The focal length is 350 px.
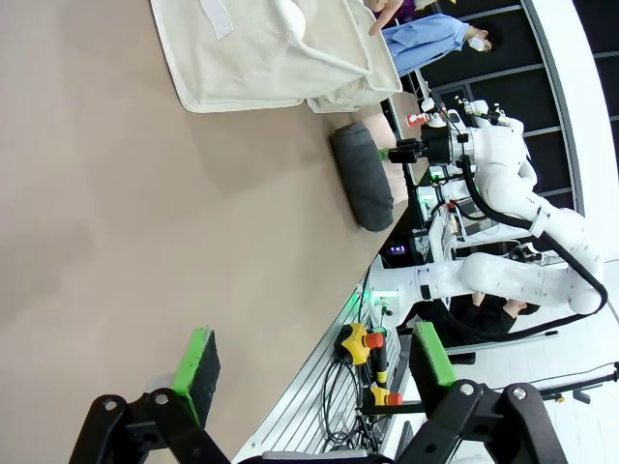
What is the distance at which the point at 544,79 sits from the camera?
3230 mm

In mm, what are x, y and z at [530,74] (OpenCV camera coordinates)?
(2678, -1964, 3317)

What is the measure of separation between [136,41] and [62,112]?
4.72 inches

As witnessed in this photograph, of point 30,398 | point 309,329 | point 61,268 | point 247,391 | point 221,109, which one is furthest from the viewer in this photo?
point 309,329

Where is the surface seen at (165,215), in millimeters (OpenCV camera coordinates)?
(-125, -19, 288)

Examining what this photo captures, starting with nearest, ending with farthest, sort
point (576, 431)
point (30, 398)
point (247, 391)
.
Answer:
1. point (30, 398)
2. point (247, 391)
3. point (576, 431)

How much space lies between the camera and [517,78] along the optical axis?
3.42 metres

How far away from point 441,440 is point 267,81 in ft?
1.11

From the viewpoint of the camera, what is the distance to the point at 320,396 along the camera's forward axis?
0.71 meters

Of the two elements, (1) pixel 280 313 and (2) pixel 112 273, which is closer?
(2) pixel 112 273

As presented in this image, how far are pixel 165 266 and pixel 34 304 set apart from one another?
0.12m

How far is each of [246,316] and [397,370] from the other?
3.405 ft

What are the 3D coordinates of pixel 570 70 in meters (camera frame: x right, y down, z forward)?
(3.001, -1.923, 2.885)

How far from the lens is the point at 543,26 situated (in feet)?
9.59

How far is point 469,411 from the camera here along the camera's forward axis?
8.1 cm

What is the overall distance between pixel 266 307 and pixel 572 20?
182.89 inches

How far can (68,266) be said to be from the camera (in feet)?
0.66

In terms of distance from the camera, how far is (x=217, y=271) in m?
0.33

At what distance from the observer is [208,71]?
0.997 feet

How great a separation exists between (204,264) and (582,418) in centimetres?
269.5

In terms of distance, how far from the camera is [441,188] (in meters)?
2.15

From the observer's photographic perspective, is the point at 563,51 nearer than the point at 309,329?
No

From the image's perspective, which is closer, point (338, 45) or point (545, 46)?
point (338, 45)
